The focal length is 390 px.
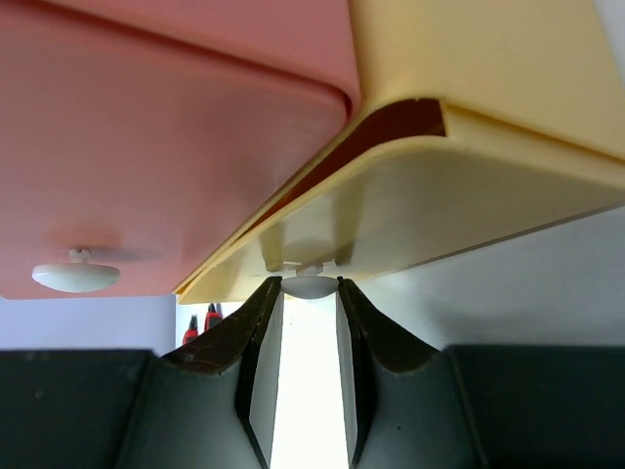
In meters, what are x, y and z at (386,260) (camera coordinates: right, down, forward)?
(0.026, 0.009, 0.131)

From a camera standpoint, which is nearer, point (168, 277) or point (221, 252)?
point (221, 252)

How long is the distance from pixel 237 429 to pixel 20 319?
68.9cm

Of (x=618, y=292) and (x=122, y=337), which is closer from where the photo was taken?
(x=618, y=292)

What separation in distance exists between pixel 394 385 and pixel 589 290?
7.9cm

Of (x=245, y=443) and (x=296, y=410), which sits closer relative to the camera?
(x=245, y=443)

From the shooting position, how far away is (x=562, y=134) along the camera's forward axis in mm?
60

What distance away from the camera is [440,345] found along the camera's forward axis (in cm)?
13.5

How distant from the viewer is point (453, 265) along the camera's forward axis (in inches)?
5.24

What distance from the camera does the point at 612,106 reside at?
2.82 inches

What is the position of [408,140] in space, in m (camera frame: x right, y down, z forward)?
(0.014, -0.013, 0.053)

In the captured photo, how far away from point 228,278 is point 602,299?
116 millimetres

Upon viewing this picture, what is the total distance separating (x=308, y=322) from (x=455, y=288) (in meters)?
0.112

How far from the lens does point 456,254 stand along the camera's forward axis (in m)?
0.132

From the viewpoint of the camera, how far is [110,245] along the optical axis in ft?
0.330

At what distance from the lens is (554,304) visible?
10.2 centimetres

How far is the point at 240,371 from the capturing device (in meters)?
0.069
